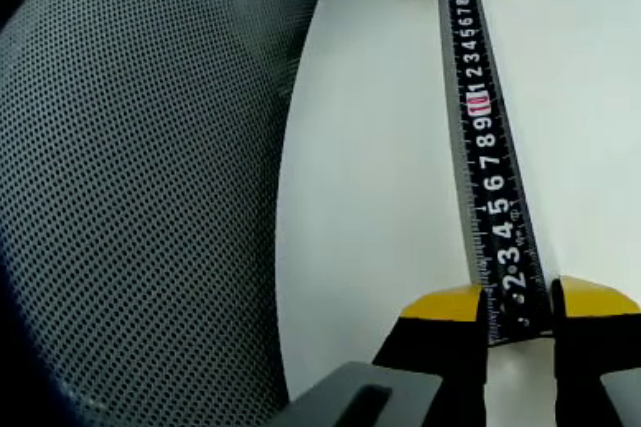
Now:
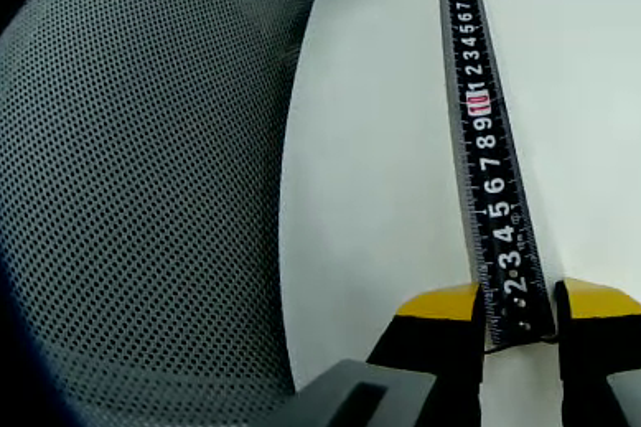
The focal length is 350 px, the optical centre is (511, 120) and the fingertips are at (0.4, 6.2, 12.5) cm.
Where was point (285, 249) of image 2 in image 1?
[280, 265]
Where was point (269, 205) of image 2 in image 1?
[265, 224]
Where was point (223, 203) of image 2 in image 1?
[218, 220]
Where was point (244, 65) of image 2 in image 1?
[239, 86]
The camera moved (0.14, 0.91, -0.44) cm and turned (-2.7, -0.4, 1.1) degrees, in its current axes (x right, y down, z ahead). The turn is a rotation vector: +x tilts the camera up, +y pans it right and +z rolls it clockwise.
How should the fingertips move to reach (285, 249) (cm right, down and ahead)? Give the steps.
Match in image 1: (280, 265)
Lens distortion: too large to triangulate
Estimated depth ≈ 14.0 cm
Right of the camera ≈ -11.2 cm
Down from the camera ≈ 6.4 cm
From the fingertips = (right, down, depth) - fingertips = (-11.2, 6.4, 14.0) - (0.4, 6.2, 12.5) = (-11.6, 0.2, 1.5) cm
If I closed now, would that point be between the fingertips? no
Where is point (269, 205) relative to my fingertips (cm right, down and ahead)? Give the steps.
Match in image 1: (265, 224)
Lens distortion: too large to triangulate
Estimated depth ≈ 16.7 cm
Right of the camera ≈ -14.3 cm
Down from the camera ≈ 5.0 cm
From the fingertips = (right, down, depth) - fingertips = (-14.3, 5.0, 16.7) - (0.4, 6.2, 12.5) = (-14.7, -1.2, 4.2) cm
If I closed now, would that point be between the fingertips? no
